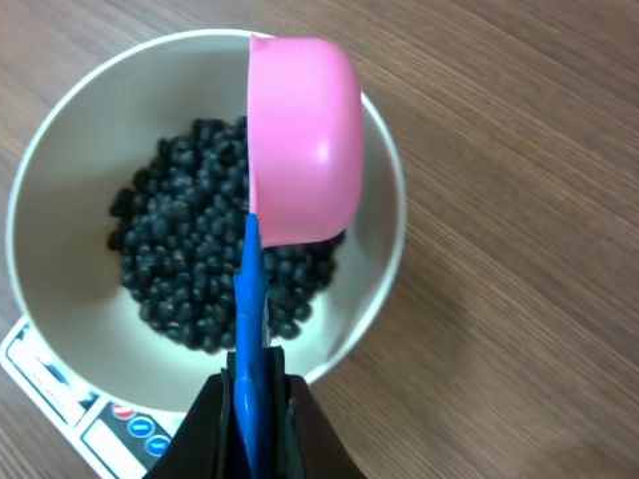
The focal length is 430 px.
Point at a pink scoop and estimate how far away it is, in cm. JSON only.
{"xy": [306, 133], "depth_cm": 12.9}
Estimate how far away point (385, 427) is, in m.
0.241
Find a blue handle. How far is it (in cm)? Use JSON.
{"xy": [250, 280], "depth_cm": 9.5}
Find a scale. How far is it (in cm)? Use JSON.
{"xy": [120, 438], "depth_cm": 24.3}
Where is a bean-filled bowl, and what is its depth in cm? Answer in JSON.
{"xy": [128, 201], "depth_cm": 24.3}
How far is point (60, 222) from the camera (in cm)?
21.2
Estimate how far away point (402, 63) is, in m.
0.291
